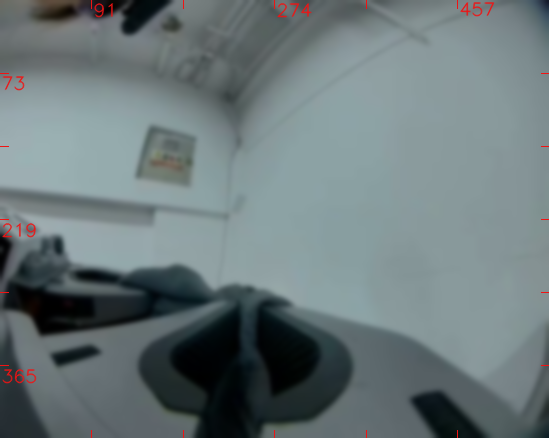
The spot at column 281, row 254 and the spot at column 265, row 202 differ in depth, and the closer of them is the spot at column 281, row 254.
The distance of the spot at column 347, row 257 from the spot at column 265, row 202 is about 0.74 m.
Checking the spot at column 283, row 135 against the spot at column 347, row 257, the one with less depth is the spot at column 347, row 257.
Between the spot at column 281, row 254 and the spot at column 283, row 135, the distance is 0.92 m.
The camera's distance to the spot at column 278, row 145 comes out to 1.23 m.
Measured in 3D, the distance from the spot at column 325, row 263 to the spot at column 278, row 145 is 0.94 m.
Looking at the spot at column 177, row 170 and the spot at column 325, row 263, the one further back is the spot at column 177, row 170.
